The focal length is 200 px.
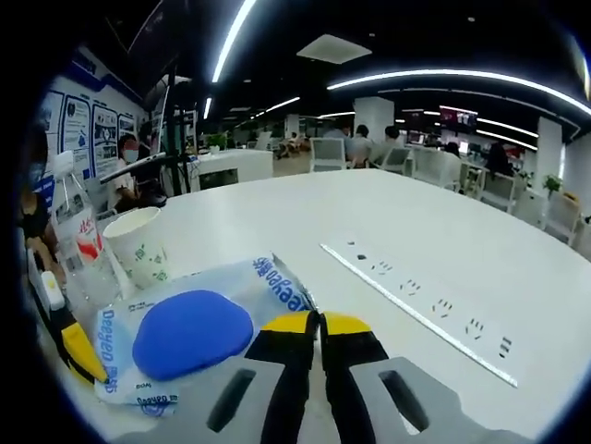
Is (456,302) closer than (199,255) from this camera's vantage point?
Yes

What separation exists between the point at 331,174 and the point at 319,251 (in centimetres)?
55.6

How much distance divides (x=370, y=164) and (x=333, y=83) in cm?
261.9

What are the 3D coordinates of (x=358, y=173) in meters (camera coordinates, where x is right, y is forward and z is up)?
(0.204, 0.799, 0.220)

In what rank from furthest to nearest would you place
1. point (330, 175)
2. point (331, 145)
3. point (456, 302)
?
1. point (331, 145)
2. point (330, 175)
3. point (456, 302)

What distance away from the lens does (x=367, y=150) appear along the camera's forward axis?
2.649 meters

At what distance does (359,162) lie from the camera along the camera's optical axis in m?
2.696

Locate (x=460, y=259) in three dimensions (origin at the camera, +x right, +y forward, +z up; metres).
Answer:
(0.227, 0.232, -0.052)

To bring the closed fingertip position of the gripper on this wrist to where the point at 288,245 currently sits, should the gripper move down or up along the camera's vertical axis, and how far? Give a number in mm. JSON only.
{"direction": "up", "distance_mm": 27}

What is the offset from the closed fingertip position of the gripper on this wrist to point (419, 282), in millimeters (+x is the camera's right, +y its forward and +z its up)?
(116, 70, -12)

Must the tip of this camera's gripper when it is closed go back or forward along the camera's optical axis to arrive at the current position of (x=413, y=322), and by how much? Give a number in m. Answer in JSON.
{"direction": "forward", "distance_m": 0.022}

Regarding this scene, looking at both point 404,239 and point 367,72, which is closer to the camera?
point 404,239

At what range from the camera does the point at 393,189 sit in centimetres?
59.1

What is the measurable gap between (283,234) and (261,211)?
114 mm

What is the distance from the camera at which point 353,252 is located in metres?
0.259

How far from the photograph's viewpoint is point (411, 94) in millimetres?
3465

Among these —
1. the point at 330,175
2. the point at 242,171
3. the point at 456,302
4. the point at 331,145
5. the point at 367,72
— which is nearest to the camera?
the point at 456,302

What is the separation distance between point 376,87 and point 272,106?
2.680m

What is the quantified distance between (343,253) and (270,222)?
0.499 feet

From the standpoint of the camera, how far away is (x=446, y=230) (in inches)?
12.57

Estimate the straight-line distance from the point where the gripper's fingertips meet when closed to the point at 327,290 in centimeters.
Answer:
6.8

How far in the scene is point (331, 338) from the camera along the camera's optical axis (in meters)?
0.079

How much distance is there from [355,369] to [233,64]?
15.026ft

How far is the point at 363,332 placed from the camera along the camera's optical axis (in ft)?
0.265

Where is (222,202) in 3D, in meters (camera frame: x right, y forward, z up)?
(-0.219, 0.449, 0.057)

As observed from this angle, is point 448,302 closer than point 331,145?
Yes

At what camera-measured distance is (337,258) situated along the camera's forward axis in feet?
0.810
